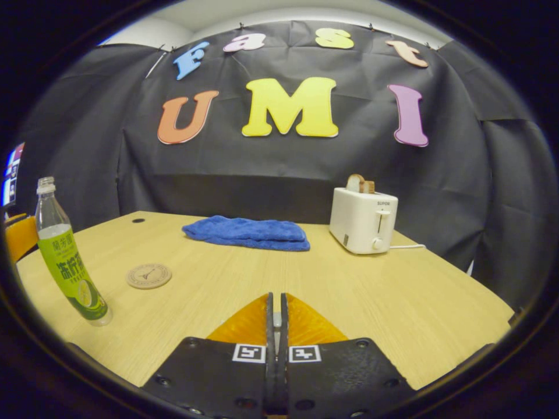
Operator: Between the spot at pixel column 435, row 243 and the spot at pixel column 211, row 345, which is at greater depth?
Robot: The spot at pixel column 435, row 243
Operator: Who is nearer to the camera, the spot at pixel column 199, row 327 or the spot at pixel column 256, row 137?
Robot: The spot at pixel column 199, row 327
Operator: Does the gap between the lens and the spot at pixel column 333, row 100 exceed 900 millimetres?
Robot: No
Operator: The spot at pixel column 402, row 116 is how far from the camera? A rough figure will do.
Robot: 485 millimetres
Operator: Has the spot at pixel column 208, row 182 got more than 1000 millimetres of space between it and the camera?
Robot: No
